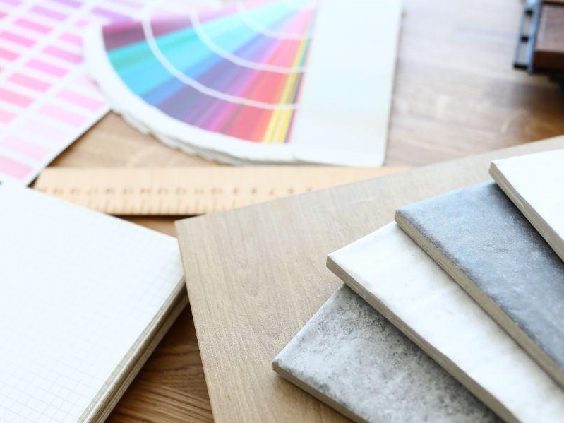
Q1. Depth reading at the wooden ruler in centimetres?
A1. The camera is separated from the wooden ruler by 47.9 cm.

